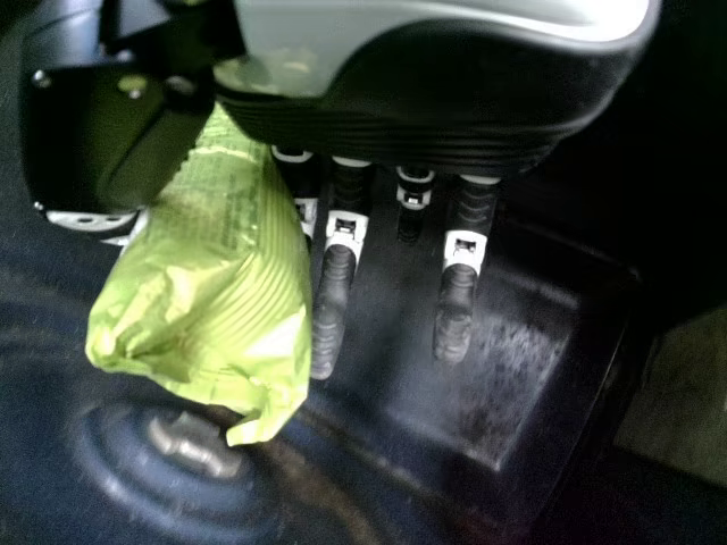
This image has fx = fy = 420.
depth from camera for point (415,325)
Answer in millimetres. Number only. 289
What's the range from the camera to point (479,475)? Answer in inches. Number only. 9.5
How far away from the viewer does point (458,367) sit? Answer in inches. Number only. 10.7
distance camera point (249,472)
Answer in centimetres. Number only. 14.6
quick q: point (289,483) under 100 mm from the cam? No
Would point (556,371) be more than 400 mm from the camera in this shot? No
